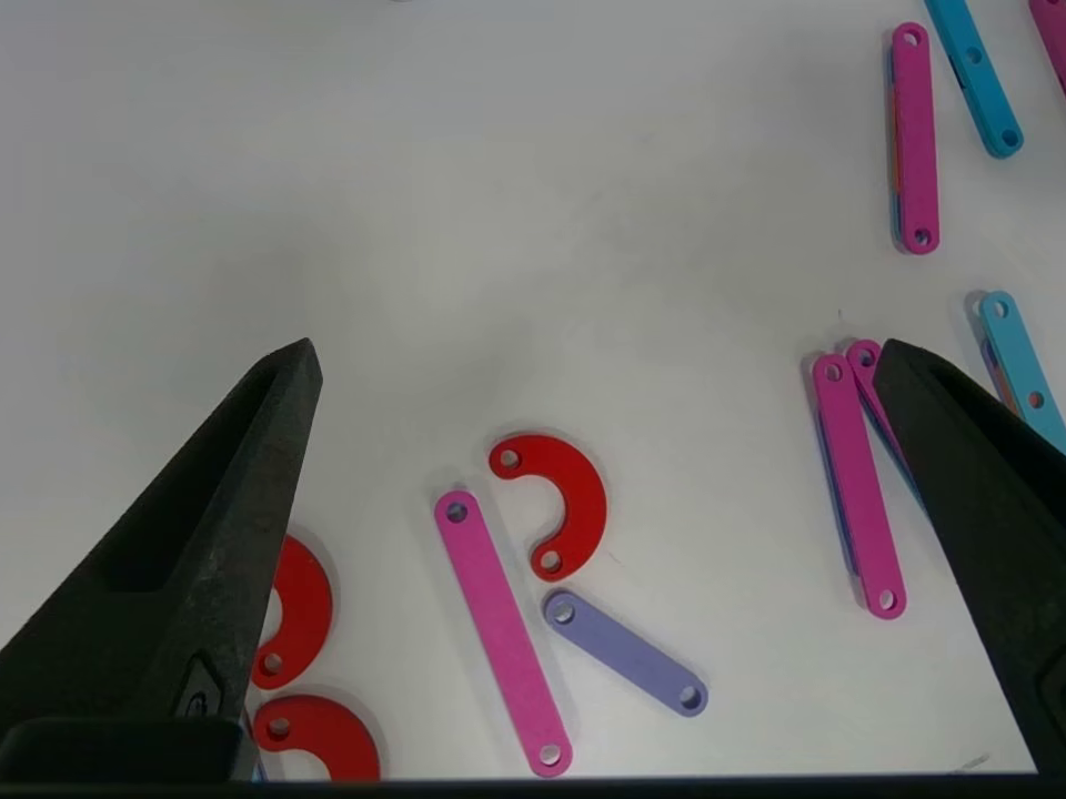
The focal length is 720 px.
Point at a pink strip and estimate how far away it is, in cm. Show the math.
Location: (843, 423)
Opposite edges: (825, 355), (889, 618)
Apparent size = √((889 − 825)² + (618 − 355)²) = 271 px
True size ≈ 13.0 cm
Distance = focal length × true size ÷ apparent size = 720 × 13.0 ÷ 271 = 34.5 cm
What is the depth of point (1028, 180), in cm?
39.5
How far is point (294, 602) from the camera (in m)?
0.308
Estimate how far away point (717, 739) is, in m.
0.332
